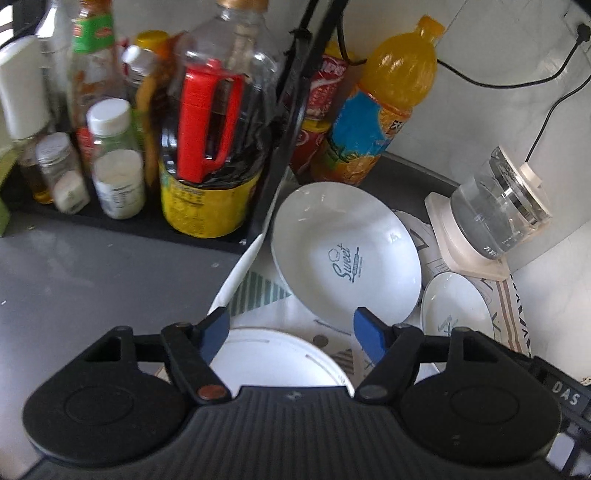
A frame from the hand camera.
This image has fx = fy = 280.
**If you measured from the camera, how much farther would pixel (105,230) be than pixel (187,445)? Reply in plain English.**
It's 8.7 inches farther away.

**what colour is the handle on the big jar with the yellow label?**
bright red

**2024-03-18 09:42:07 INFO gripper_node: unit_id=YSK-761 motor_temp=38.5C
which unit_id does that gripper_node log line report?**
The log line reports unit_id YSK-761.

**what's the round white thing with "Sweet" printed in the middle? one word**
Plate

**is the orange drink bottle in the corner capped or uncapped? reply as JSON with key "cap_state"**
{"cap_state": "capped"}

